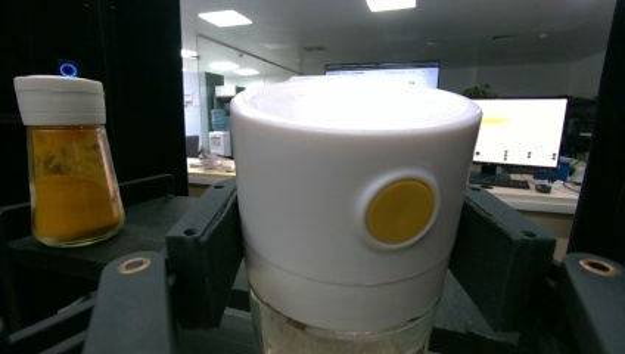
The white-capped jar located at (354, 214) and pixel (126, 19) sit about 148.6 centimetres from each other.
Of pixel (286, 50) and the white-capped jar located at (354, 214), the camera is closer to the white-capped jar located at (354, 214).
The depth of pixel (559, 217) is 126.7 centimetres.
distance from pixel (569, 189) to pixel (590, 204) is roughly 40.7 centimetres
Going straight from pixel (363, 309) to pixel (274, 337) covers 2.5 centimetres.
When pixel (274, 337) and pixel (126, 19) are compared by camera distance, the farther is pixel (126, 19).
